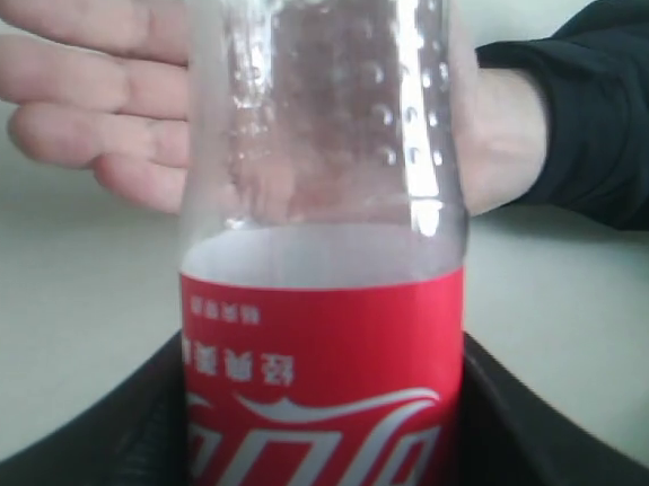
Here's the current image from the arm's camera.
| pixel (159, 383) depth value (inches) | 3.6 |
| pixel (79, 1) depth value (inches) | 5.6 |
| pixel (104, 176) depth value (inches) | 6.0 |
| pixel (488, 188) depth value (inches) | 8.6 |
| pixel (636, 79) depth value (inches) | 9.8 |
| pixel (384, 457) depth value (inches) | 3.1 |
